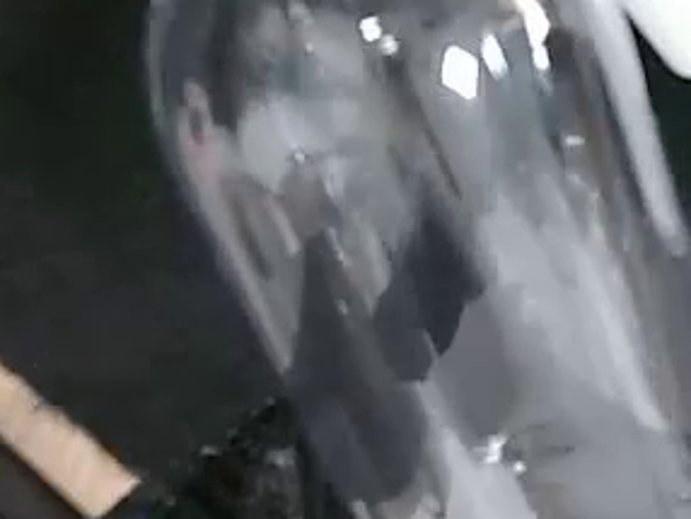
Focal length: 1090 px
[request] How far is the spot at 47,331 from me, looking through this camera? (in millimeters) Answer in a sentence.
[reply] The spot at 47,331 sits 133 millimeters from the camera.
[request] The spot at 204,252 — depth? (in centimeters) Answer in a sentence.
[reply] Relative to the camera, the spot at 204,252 sits at a depth of 13.0 centimeters.
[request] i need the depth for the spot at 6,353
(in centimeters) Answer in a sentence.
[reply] The distance between the lens and the spot at 6,353 is 13.5 centimeters.
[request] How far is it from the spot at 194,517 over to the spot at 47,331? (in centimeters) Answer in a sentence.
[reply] Measured point to point, the spot at 194,517 and the spot at 47,331 are 3.5 centimeters apart.
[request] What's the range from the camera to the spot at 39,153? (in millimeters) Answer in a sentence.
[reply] Along the camera's viewing axis, the spot at 39,153 is 125 millimeters out.
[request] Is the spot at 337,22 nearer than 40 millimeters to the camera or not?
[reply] No
